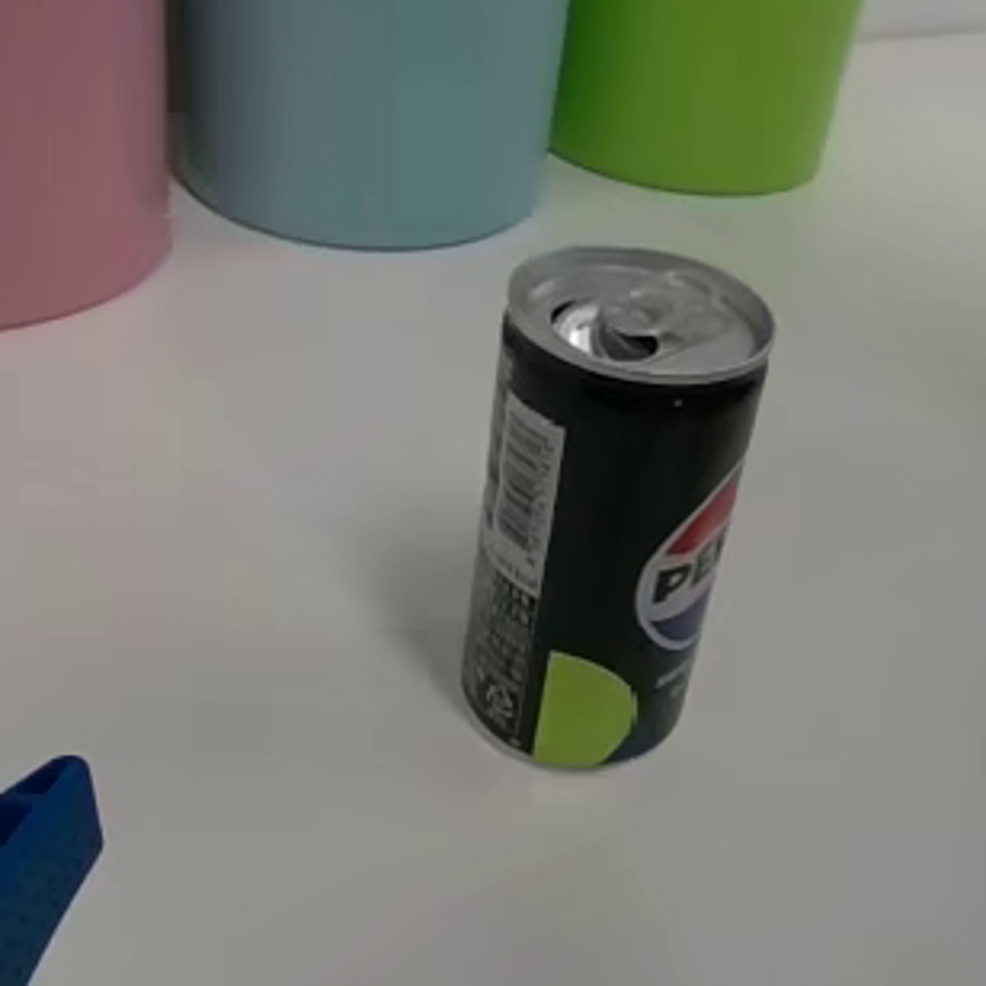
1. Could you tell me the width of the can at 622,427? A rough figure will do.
2 inches wide.
